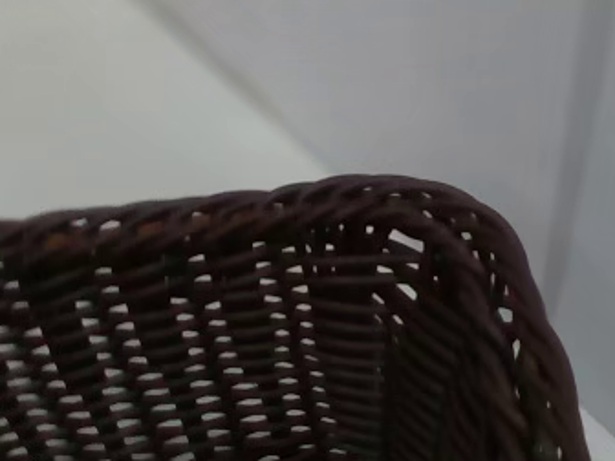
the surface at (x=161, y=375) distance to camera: 13.2 in
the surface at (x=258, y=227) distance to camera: 12.0 in
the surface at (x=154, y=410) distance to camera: 13.5 in
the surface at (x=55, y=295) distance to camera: 12.3 in
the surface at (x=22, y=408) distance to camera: 13.3 in
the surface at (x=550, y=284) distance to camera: 14.8 in
